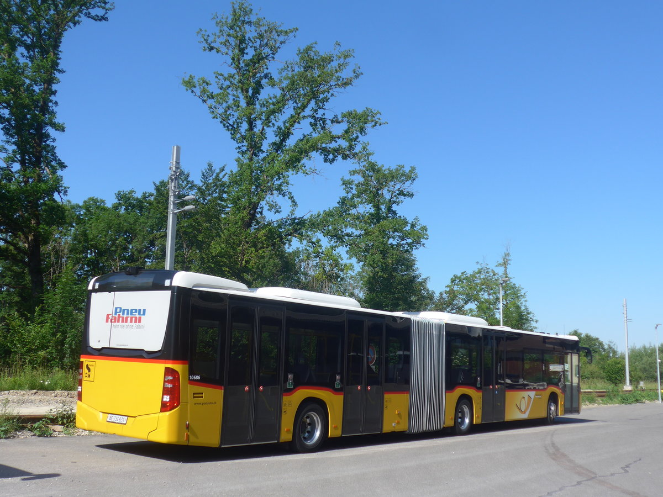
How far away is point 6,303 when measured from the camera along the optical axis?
43438mm

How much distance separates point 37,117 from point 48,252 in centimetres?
1071

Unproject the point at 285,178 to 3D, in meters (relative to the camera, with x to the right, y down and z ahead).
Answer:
(-2.40, -3.68, 34.44)

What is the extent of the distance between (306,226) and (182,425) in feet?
87.4

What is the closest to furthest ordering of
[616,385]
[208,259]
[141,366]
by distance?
[141,366]
[208,259]
[616,385]

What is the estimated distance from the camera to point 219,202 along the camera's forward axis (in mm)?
34531

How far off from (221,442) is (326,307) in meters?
3.62

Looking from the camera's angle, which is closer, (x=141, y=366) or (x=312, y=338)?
(x=141, y=366)

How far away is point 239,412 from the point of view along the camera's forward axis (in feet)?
35.9

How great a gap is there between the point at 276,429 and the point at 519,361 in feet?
36.8

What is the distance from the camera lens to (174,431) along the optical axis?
986cm

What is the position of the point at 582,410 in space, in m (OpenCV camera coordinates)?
(13.08, 8.45, 34.06)

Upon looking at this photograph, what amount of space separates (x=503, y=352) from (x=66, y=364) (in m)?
13.7

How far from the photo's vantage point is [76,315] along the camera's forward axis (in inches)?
906

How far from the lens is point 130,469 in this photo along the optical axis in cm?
935

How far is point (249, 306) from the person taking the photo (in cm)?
1137

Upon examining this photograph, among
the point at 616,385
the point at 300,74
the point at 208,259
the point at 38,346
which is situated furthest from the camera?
the point at 616,385

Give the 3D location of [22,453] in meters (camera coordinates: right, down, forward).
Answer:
(-4.84, 3.20, 10.23)

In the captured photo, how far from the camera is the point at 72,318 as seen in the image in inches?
896

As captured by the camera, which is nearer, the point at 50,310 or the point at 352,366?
the point at 352,366

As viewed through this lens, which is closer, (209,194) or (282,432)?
(282,432)

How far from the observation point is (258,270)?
3108cm

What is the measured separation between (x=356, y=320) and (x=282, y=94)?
81.1ft
